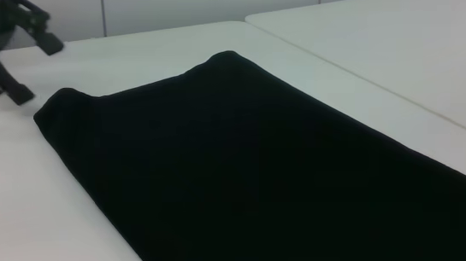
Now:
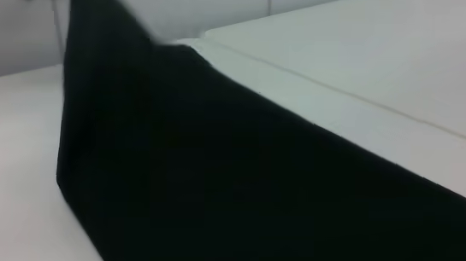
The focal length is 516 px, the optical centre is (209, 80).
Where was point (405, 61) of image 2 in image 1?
[463, 68]
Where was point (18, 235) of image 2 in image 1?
[43, 215]
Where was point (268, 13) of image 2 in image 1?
[319, 1]
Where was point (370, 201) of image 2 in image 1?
[417, 222]
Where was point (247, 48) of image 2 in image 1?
[293, 37]
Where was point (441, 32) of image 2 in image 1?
out of view
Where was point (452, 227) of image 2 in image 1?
out of view
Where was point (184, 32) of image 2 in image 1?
[228, 14]
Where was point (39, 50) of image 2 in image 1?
[81, 20]
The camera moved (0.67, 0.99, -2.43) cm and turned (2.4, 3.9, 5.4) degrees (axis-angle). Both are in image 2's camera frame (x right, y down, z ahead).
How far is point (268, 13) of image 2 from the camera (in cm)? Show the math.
Same point in image 1: (319, 1)
Lens distortion: small
With the camera's turn undone = (319, 1) rotated by (-2.4, -3.9, -5.4) degrees = (276, 16)
Shift in x = 276 - 268 = 8 px, too small to triangulate
Depth by eye ~ 100.9 cm
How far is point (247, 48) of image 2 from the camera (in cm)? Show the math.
Same point in image 1: (293, 37)
Lens distortion: small
With the camera's turn undone = (293, 37) rotated by (-2.4, -3.9, -5.4) degrees = (254, 53)
Shift in x = 254 - 247 = 7 px, too small to triangulate
Depth by eye ~ 80.1 cm
